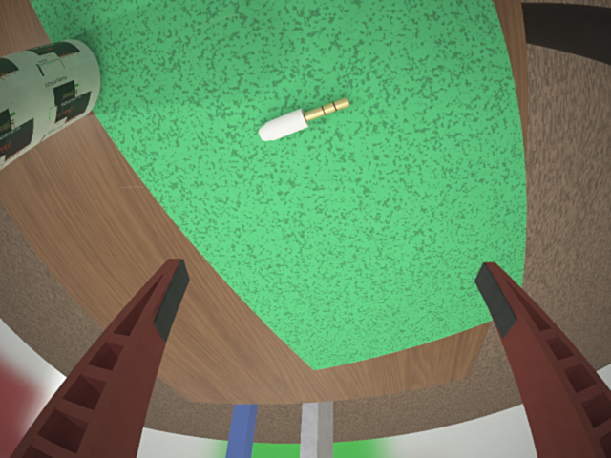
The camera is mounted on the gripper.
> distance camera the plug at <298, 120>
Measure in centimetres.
17.8 cm
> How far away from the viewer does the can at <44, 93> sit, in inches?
4.5 in
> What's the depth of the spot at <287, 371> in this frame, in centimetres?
40.3 cm
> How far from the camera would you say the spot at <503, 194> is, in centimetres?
21.5 cm
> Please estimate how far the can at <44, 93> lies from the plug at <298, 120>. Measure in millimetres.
160 mm
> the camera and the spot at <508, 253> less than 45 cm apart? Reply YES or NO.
YES
